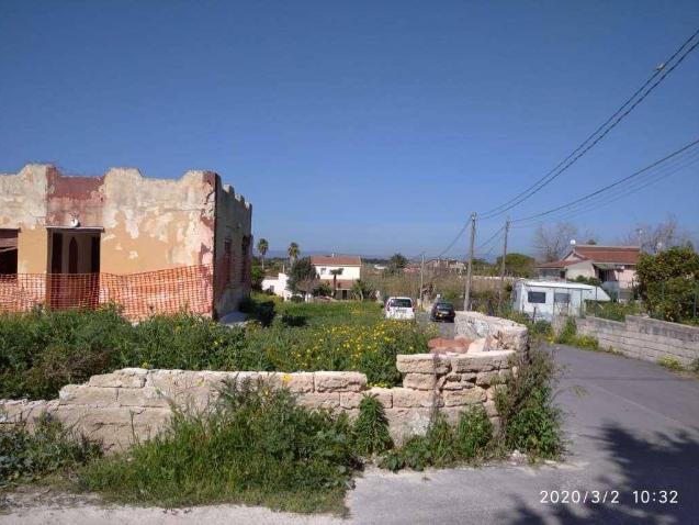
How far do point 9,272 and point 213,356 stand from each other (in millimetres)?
8767

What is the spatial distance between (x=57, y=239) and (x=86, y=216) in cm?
228

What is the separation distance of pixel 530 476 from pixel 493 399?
0.86 m

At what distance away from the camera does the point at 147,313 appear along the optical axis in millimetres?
11894

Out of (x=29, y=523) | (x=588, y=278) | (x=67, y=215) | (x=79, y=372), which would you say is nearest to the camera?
(x=29, y=523)

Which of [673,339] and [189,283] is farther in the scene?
[673,339]

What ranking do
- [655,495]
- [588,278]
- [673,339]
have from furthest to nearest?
[588,278] → [673,339] → [655,495]

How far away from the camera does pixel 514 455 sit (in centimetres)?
594

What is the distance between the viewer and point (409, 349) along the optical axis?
7.29m

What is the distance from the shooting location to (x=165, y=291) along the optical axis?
1195cm

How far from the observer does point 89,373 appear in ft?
20.8

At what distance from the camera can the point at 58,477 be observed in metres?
5.00

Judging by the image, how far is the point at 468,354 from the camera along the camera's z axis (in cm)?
613

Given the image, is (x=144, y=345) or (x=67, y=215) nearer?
(x=144, y=345)

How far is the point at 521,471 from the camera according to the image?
560 cm

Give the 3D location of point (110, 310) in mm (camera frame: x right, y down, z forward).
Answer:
(-4105, 821, 9230)

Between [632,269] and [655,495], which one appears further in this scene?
[632,269]

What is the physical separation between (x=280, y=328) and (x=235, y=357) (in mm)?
2481

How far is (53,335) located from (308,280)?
51.2 meters

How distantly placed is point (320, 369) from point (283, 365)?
460 millimetres

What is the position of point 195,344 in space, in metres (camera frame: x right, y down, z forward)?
(-1.94, 1.03, 6.79)

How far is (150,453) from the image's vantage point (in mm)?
5014

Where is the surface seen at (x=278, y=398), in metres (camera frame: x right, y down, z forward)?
(-0.72, 1.37, 5.44)
